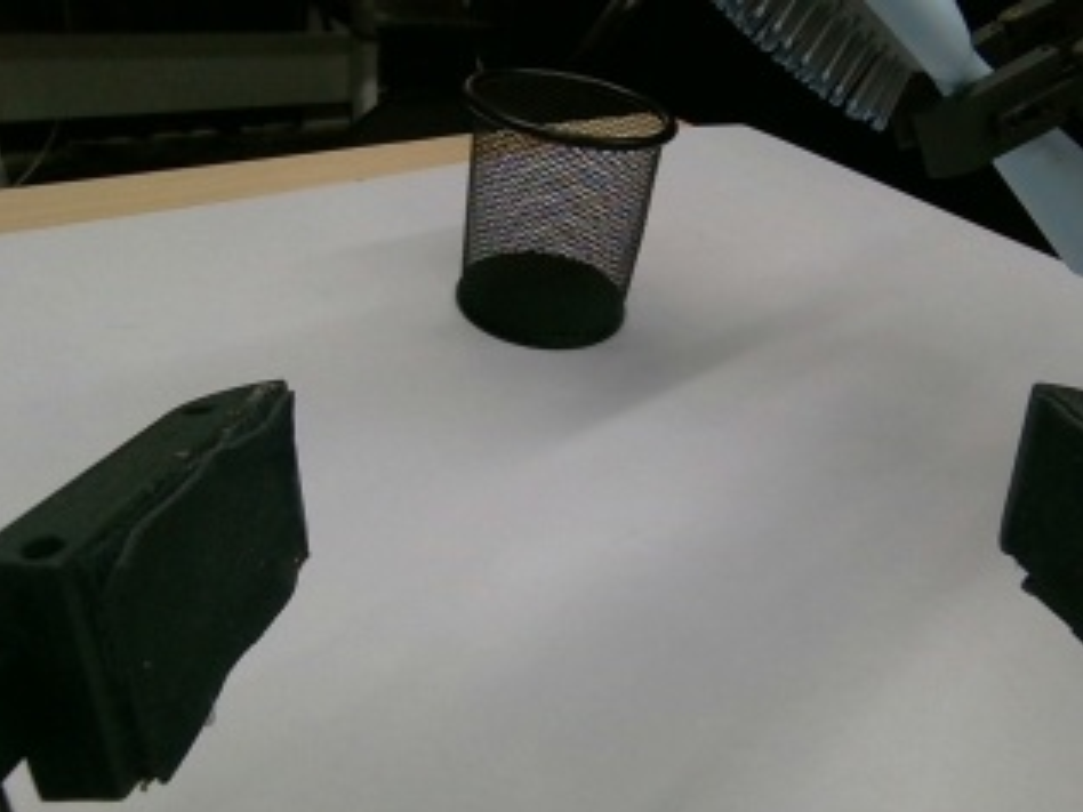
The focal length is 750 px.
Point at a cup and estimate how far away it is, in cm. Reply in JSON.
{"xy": [567, 135], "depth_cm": 27.7}
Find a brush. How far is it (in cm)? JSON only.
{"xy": [851, 42], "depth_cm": 20.2}
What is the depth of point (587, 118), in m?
0.348
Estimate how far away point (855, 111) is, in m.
0.214
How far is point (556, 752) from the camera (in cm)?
19.3
